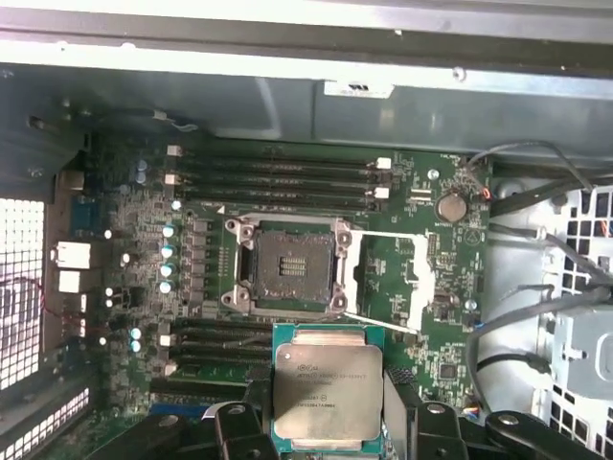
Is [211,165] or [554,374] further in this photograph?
[211,165]

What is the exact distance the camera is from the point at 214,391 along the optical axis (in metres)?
0.28

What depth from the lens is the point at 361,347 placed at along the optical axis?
148 millimetres

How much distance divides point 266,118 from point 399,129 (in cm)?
8.3

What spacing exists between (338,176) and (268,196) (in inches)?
2.12

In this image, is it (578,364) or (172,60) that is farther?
(578,364)

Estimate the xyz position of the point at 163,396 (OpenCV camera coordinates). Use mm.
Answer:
(-110, 124, 288)

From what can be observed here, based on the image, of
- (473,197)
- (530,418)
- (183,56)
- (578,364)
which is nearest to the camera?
(530,418)

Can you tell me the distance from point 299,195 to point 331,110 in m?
0.09

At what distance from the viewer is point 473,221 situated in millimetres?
283

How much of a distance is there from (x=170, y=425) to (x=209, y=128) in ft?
0.70

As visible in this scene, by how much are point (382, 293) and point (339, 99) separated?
0.15 metres

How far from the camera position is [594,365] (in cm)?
20.2

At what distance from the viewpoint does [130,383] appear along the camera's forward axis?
289 millimetres

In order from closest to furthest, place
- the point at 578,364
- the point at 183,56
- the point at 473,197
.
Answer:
1. the point at 183,56
2. the point at 578,364
3. the point at 473,197

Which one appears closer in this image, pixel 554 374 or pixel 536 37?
pixel 536 37

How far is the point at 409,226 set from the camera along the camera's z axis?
284 millimetres

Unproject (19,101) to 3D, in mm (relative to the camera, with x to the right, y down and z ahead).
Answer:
(-140, -65, 182)

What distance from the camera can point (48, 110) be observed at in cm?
20.4

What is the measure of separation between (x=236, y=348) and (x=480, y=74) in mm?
238

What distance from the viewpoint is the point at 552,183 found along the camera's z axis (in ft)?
0.94

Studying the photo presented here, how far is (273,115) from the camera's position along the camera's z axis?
0.725ft

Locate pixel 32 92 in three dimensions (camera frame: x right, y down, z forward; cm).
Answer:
(-13.8, -7.1, 18.8)
